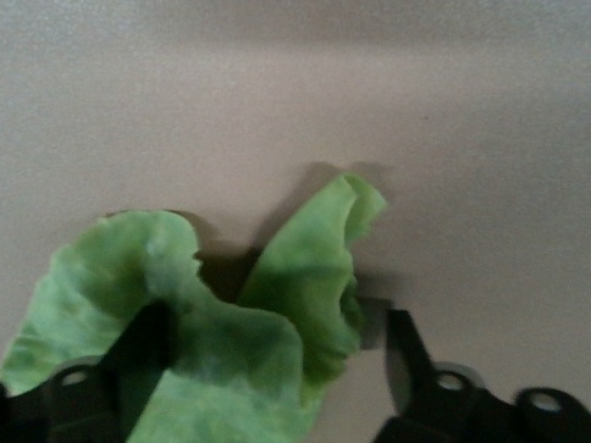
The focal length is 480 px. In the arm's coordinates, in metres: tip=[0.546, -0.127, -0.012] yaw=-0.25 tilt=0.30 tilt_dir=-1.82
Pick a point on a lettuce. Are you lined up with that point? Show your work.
Lettuce: pixel (215, 350)
Going straight down, the gripper lands at: (275, 340)
Gap right in the image ≈ -0.015 m
Gap up in the image ≈ 0.021 m, after correcting for the viewing angle (in raw pixels, the point is below the landing spot)
Image right, in the arm's axes = (cos(yaw), sin(yaw)) = (cos(-0.25), sin(-0.25)) = (0.969, -0.247)
Image up, in the arm's axes = (-sin(yaw), cos(yaw)) = (0.247, 0.969)
Move = gap right · image right + gap up · image up = -0.015 · (0.969, -0.247) + 0.021 · (0.247, 0.969) = (-0.009, 0.024) m
Goal = tip + move = (0.546, -0.127) + (-0.009, 0.024) = (0.537, -0.103) m
Distance to move = √((-0.009)² + 0.024²) = 0.026 m
Lined up (within 0.02 m)? 0.026 ≥ 0.02, so no
